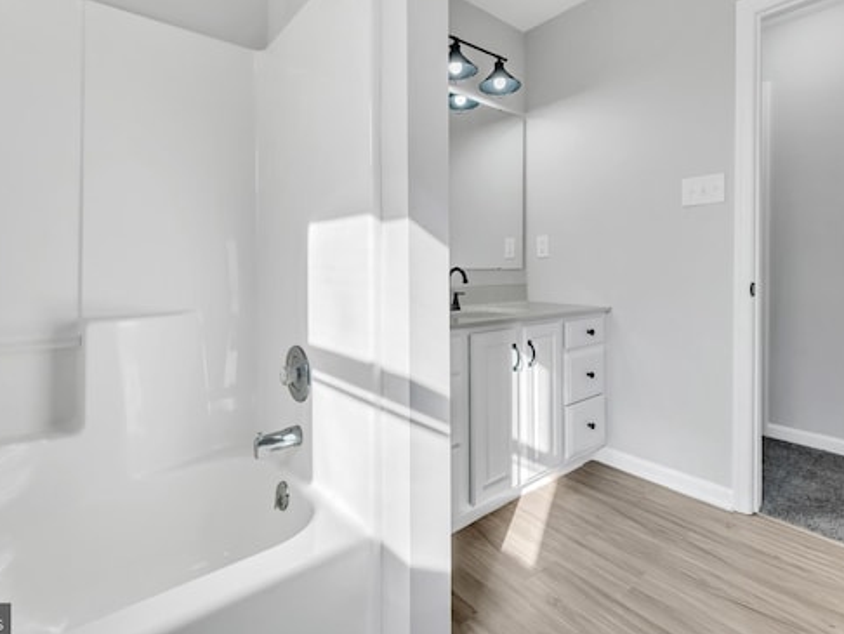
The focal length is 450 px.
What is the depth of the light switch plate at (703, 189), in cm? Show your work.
Endpoints: (681, 192), (725, 187)
Actual size ~ 19.5 cm
Size in pixels = sqrt((725 - 681)**2 + (192 - 187)**2) = 44 px
Distance = focal length * actual size / size in pixels = 450 * 19.5 / 44 = 199.4 cm
